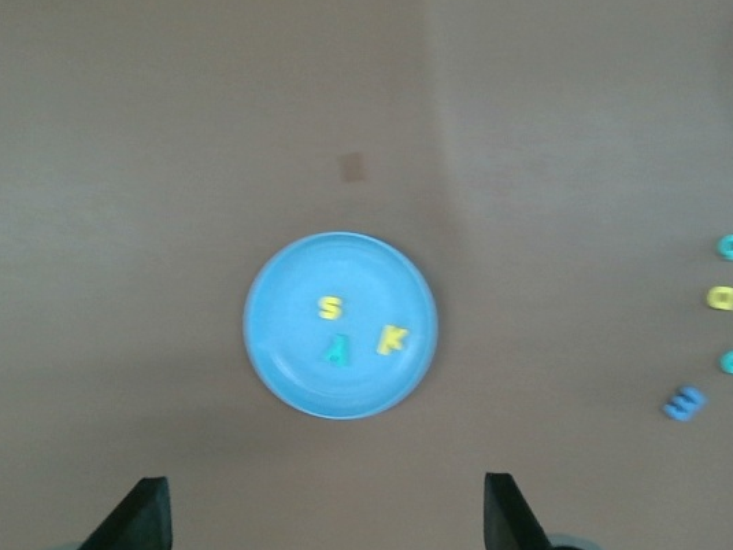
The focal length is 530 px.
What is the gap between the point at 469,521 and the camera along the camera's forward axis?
588mm

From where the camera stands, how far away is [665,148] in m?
0.561

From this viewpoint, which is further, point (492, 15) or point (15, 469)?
point (15, 469)

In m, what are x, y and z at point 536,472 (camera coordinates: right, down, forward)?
(0.188, 0.219, 0.583)

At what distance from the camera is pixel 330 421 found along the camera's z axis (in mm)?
586

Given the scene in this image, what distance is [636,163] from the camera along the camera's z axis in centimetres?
56.3

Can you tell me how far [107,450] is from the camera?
0.594m

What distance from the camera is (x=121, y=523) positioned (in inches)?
4.78

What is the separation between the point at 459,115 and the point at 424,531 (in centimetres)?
45.8

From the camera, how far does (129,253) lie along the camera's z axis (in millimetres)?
582

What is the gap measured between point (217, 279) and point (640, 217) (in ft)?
1.511

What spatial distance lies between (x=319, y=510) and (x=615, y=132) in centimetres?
52.3

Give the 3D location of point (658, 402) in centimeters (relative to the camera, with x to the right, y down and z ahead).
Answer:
(31.9, 13.9, 57.5)

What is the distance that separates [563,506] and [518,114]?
432 millimetres

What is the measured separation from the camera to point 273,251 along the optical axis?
577 millimetres

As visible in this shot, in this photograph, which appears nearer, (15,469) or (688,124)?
(688,124)

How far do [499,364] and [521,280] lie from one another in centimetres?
9.4

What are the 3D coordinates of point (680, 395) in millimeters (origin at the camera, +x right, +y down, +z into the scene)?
(340, 131, 571)

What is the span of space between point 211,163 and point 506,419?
0.425 metres

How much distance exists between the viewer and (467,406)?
581mm
